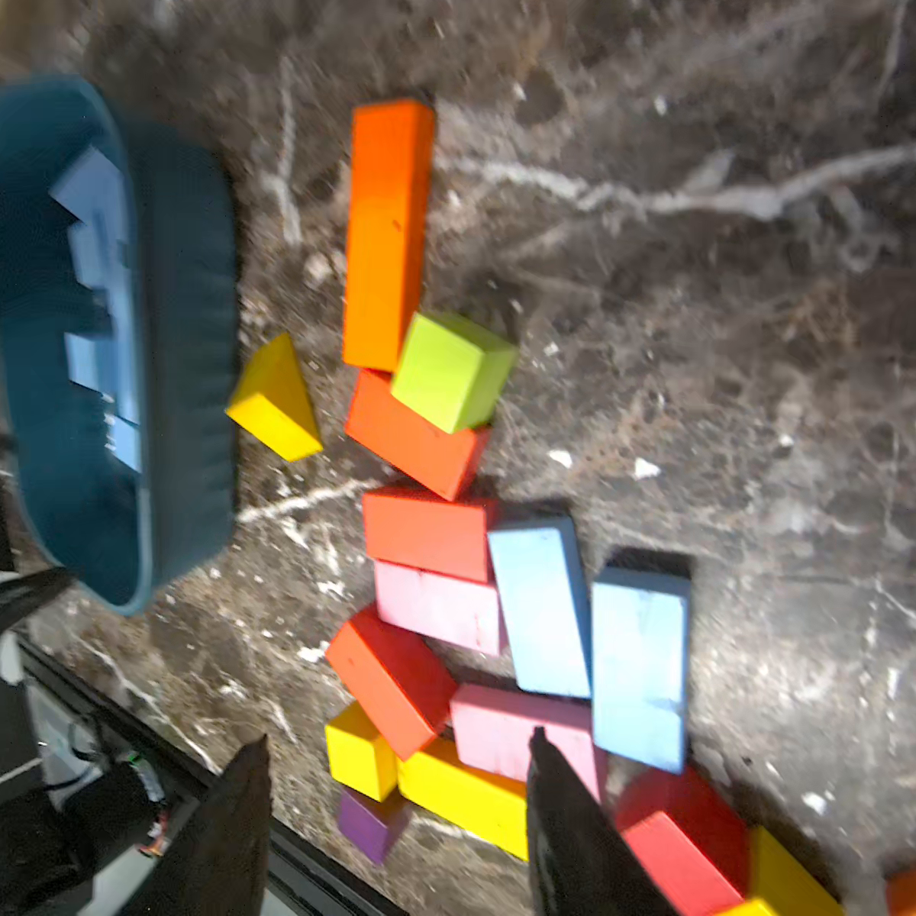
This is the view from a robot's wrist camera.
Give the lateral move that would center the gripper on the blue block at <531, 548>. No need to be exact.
Close to 2 inches to the right.
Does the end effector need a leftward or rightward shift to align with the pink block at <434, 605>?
Right, I think.
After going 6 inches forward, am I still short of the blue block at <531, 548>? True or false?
false
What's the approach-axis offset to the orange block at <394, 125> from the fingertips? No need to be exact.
6 inches along the approach axis.
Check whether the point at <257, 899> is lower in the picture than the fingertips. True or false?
True.
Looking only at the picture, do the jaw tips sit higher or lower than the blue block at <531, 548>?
The jaw tips are lower in the picture.
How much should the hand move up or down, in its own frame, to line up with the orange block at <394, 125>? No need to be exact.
Move 4 inches up.
